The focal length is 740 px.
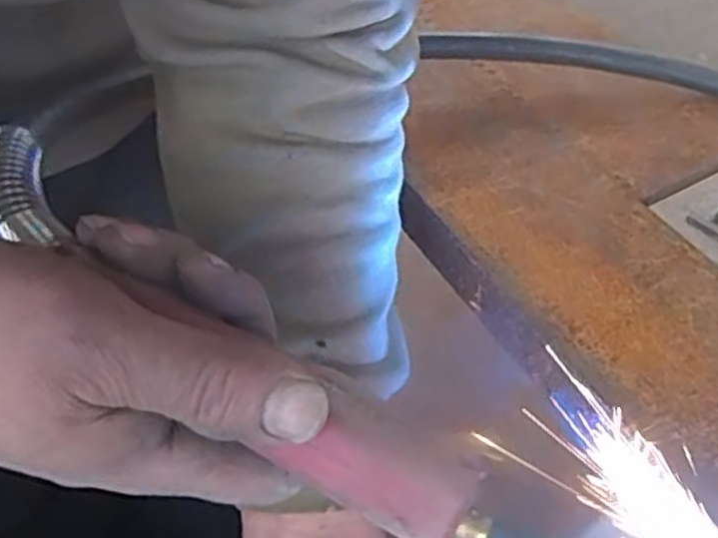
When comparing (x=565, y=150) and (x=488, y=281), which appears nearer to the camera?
(x=488, y=281)

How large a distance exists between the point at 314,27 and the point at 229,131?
0.181 feet

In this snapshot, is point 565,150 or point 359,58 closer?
point 359,58

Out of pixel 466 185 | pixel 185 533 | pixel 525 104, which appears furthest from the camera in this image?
pixel 185 533

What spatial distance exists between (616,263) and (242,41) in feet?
0.64

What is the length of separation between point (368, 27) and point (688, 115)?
0.22 meters

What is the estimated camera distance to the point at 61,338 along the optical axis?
0.659ft

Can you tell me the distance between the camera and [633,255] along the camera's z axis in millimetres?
353

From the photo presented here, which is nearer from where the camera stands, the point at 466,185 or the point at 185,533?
the point at 466,185

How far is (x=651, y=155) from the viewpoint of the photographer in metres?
0.41

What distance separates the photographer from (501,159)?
16.53 inches

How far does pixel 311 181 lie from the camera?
1.075 ft

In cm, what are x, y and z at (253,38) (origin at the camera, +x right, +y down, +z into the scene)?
(-3.9, -9.4, 32.3)

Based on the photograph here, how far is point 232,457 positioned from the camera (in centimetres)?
23.7

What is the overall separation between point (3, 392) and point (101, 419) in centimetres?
2.2

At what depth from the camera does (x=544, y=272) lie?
35.3 cm

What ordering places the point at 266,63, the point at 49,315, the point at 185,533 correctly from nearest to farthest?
the point at 49,315, the point at 266,63, the point at 185,533

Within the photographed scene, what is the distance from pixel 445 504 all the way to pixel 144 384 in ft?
0.28

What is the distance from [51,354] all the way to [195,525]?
760 mm

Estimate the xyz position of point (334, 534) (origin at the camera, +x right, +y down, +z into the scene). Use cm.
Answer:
(-0.9, 11.4, 32.1)

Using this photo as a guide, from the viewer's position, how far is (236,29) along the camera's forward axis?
32.4 cm

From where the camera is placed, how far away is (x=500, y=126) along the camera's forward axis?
44.3 cm

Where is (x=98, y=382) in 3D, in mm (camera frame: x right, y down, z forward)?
(-63, 29, 204)
